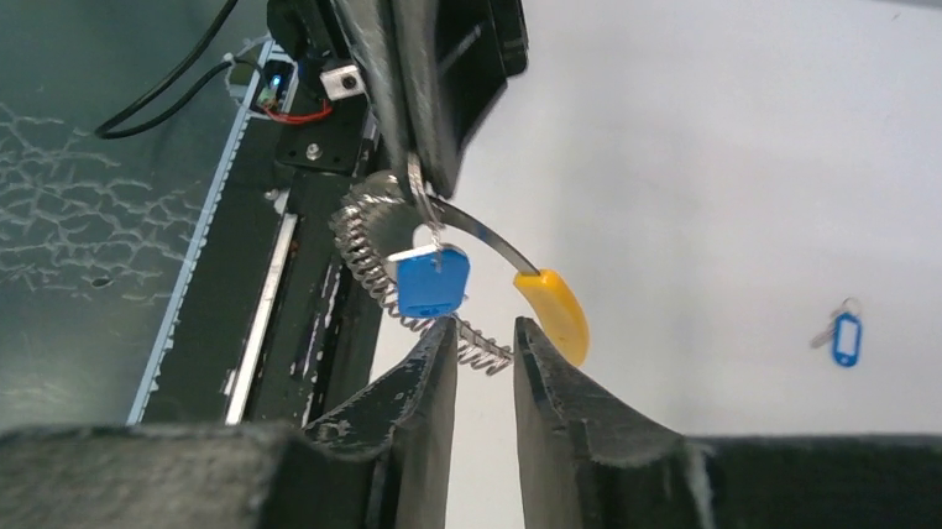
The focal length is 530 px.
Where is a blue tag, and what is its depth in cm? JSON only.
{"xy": [847, 323], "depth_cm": 46.2}
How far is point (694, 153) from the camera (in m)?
0.520
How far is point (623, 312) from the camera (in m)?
0.453
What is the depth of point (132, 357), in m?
0.404
